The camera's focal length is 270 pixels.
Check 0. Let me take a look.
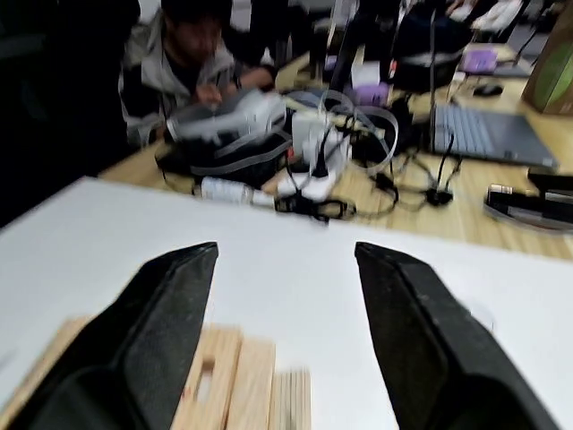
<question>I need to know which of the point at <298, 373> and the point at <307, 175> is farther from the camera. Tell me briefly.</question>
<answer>Looks like the point at <307, 175>.</answer>
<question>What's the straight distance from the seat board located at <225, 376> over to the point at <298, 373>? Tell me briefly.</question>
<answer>Best guess: 6.7 cm.</answer>
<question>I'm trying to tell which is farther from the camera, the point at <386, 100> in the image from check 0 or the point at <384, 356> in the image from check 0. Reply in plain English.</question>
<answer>Looks like the point at <386, 100> in the image from check 0.</answer>
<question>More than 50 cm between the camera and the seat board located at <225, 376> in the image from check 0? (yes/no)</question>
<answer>no</answer>
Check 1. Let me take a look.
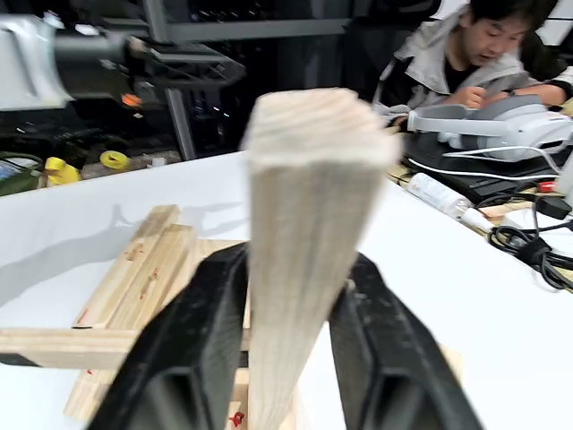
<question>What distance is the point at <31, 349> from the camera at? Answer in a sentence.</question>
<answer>I'd estimate 11.7 cm.</answer>
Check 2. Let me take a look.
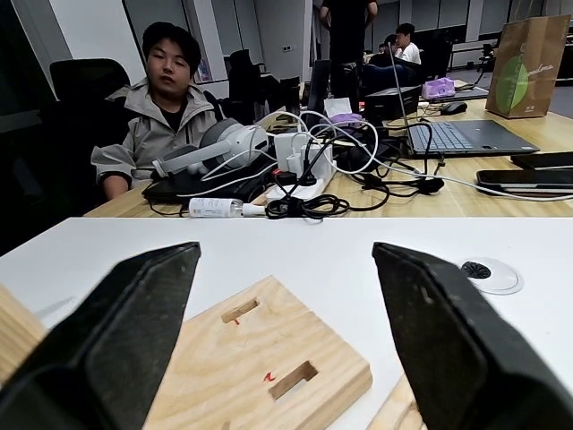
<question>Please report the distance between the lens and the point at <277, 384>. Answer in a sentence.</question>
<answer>It's 19.5 cm away.</answer>
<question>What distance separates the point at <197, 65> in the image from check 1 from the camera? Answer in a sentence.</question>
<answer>I'd estimate 21.5 cm.</answer>
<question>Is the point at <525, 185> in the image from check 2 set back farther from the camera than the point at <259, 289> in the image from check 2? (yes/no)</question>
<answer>yes</answer>
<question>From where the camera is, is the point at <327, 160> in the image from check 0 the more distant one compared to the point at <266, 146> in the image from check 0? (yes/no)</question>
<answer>no</answer>
